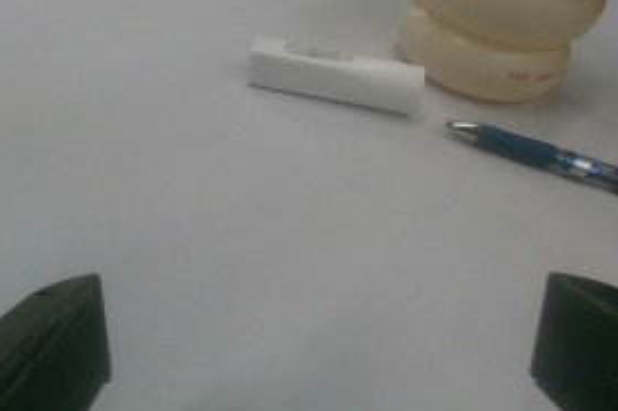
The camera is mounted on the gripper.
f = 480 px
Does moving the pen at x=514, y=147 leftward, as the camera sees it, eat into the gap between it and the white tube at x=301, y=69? yes
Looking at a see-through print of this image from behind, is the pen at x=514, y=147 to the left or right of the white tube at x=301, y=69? left
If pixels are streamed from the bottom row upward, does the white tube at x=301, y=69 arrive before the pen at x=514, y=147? no
